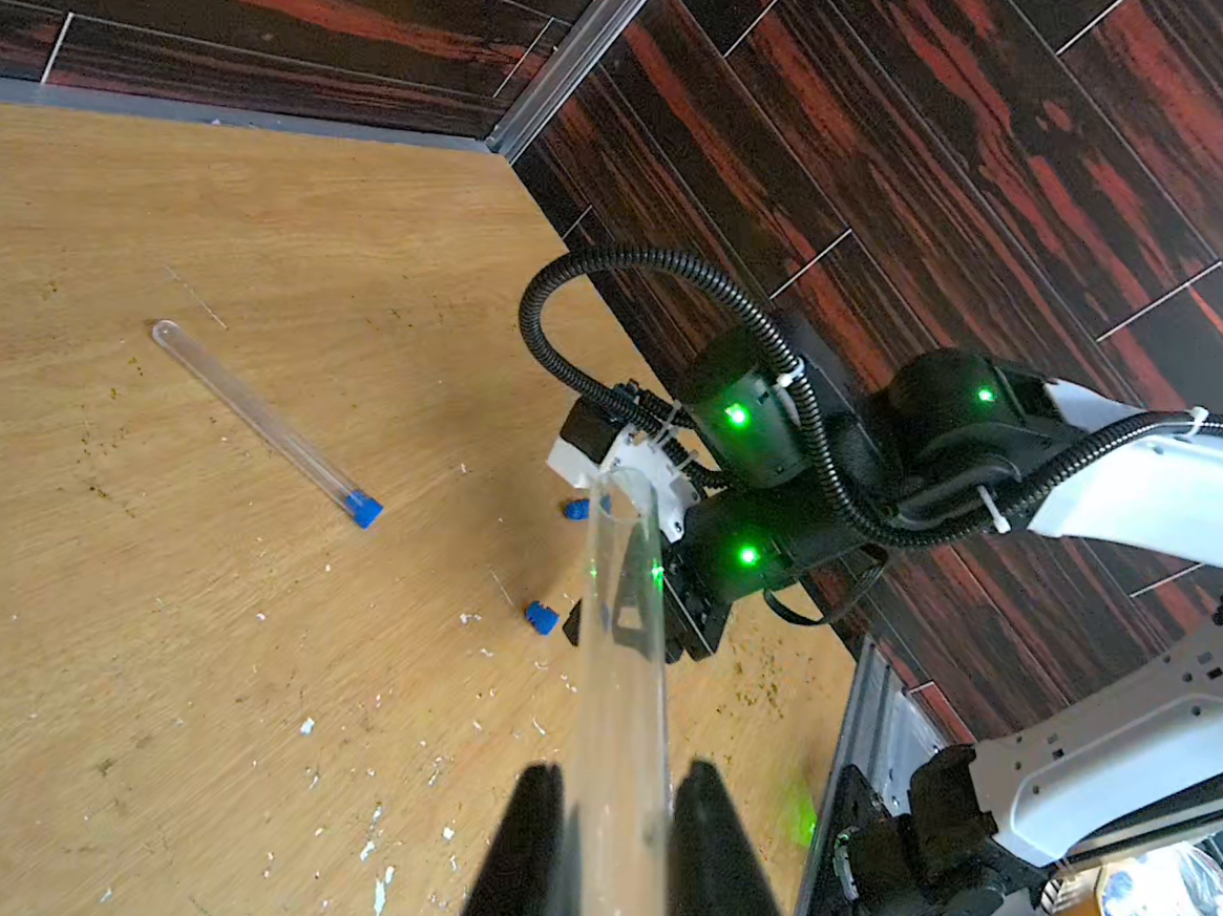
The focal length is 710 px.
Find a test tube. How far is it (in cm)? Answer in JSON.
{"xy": [172, 336], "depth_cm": 41.0}
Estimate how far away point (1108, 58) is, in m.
0.62
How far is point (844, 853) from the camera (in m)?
0.57
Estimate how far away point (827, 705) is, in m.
0.72
